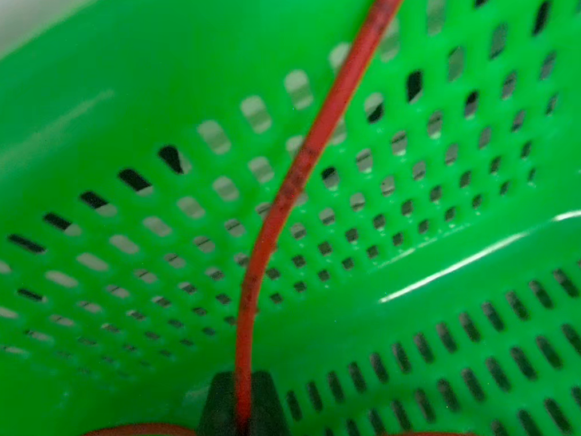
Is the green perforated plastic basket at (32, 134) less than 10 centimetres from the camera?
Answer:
Yes.
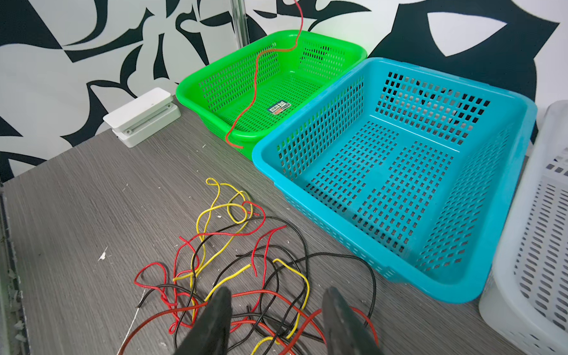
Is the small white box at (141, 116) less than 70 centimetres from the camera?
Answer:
Yes.
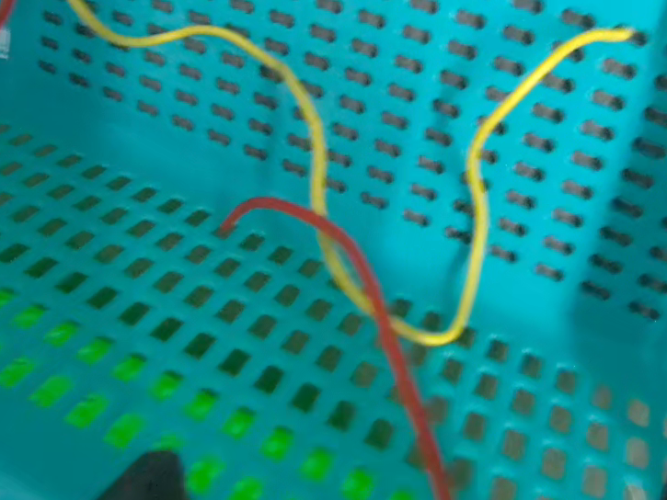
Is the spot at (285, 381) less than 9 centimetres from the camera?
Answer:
No.
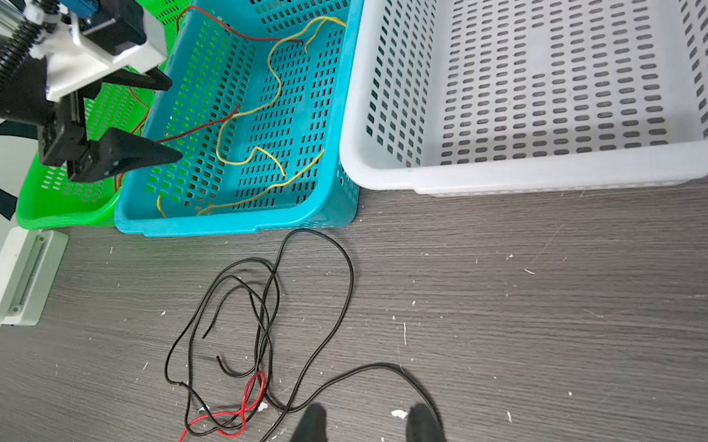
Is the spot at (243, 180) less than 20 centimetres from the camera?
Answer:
No.
